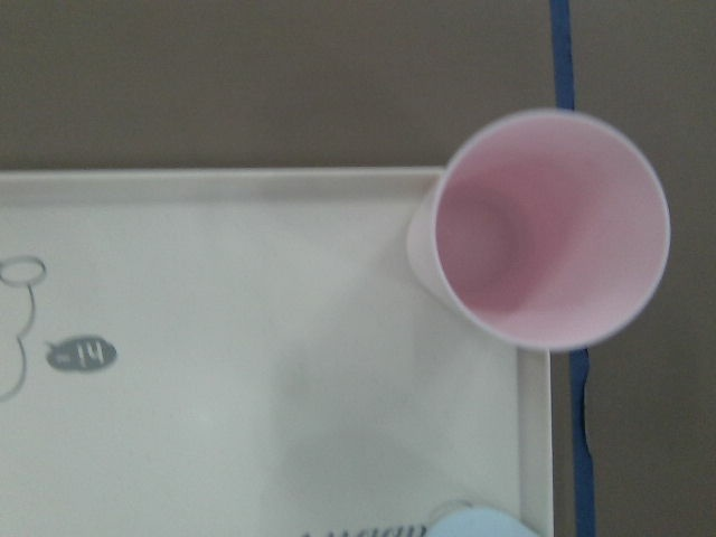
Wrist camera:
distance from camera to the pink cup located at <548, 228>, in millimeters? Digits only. 221
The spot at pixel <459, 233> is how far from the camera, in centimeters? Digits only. 23.8
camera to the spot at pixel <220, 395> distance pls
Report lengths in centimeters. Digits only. 22.9
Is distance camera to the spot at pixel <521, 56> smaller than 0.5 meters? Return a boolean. True
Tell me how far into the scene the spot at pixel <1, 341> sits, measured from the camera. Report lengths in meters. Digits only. 0.219
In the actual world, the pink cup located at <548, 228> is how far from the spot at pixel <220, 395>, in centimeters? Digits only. 15.9
